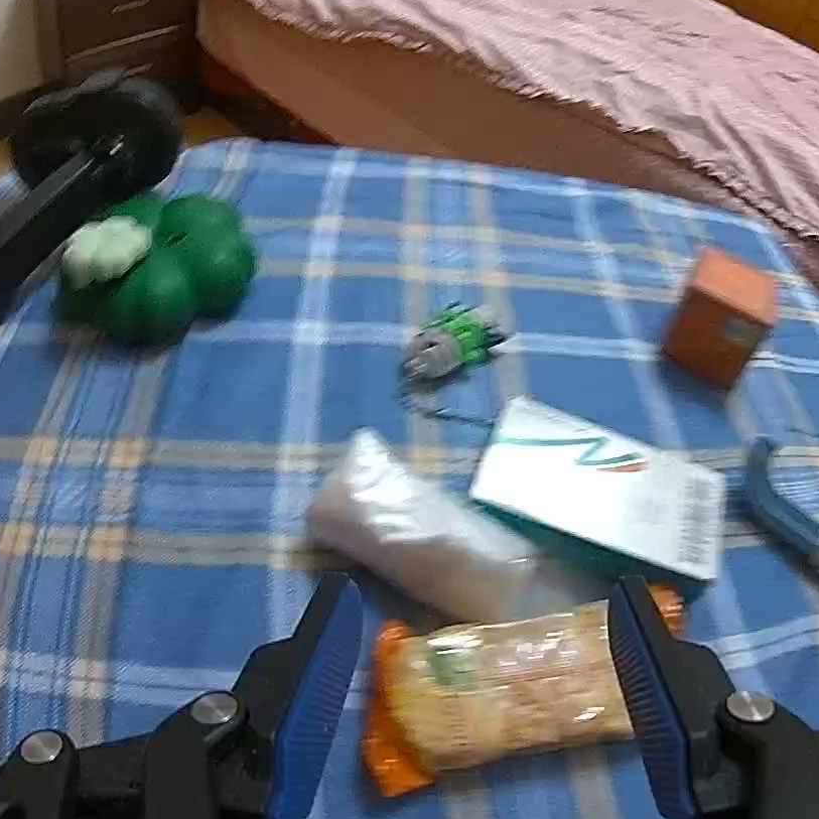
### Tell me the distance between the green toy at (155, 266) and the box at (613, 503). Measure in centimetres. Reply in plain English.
A string stretched from the green toy at (155, 266) to the box at (613, 503) would measure 20.5 centimetres.

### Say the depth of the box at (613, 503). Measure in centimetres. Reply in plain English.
The distance from the camera to the box at (613, 503) is 20.8 centimetres.

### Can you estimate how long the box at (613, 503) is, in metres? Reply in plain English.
The length of the box at (613, 503) is about 0.090 metres.

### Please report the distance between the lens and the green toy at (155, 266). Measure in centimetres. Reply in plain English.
Seen from the camera, the green toy at (155, 266) lies at a depth of 22.4 centimetres.

